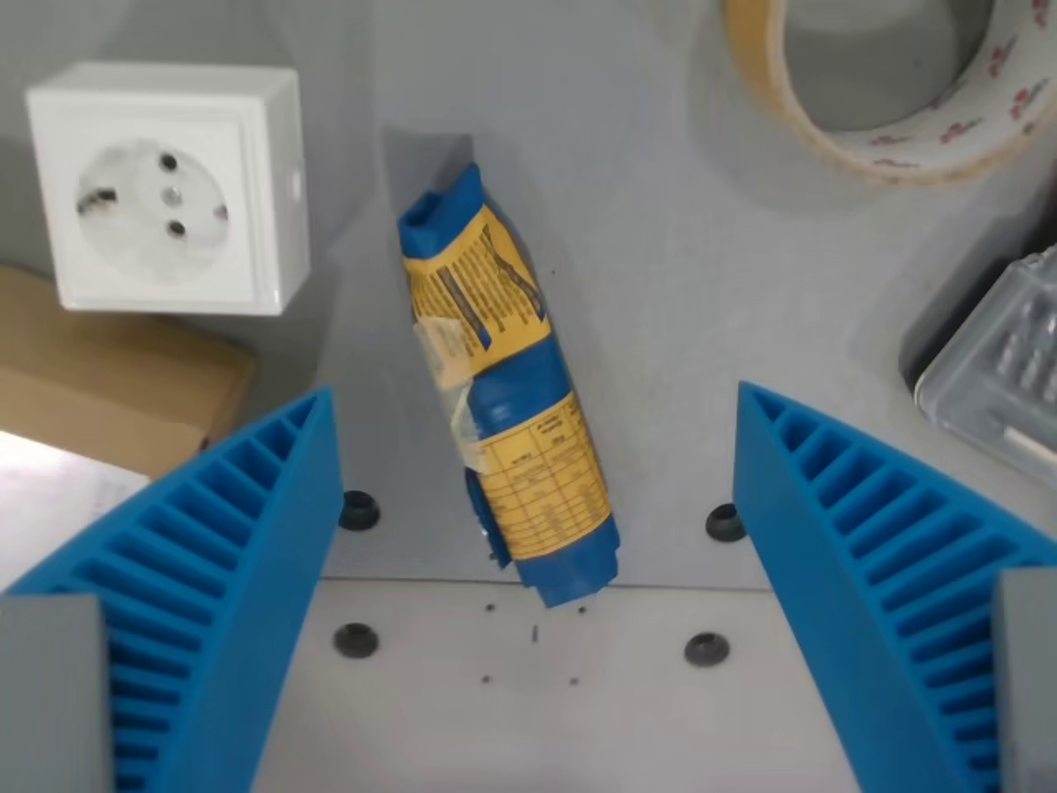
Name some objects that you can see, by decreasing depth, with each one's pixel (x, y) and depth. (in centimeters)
blue and yellow package: [537, 489], 33.2 cm
clear plastic case: [993, 385], 32.9 cm
brown cardboard box: [132, 392], 29.0 cm
white power socket: [165, 187], 28.1 cm
tape roll: [1006, 94], 27.9 cm

